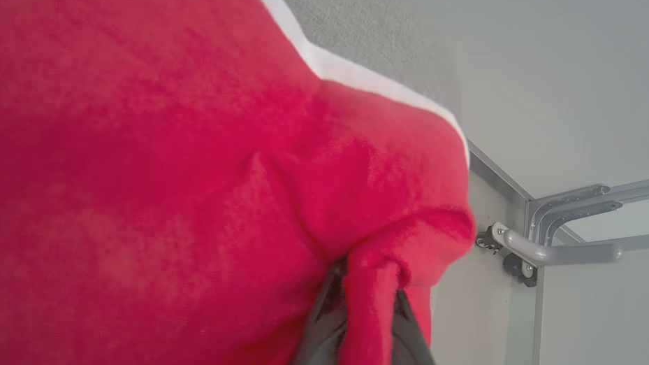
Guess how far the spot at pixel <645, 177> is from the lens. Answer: That's 63.3 cm.
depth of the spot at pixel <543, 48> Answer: It's roughly 51.0 cm from the lens.
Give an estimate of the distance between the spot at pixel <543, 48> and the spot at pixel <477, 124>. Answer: It comes to 18.2 cm.
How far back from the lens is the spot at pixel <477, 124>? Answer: 66.8 cm.
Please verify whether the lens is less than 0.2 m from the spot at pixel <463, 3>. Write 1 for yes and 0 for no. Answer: 0
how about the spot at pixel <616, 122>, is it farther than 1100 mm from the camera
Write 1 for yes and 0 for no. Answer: 0
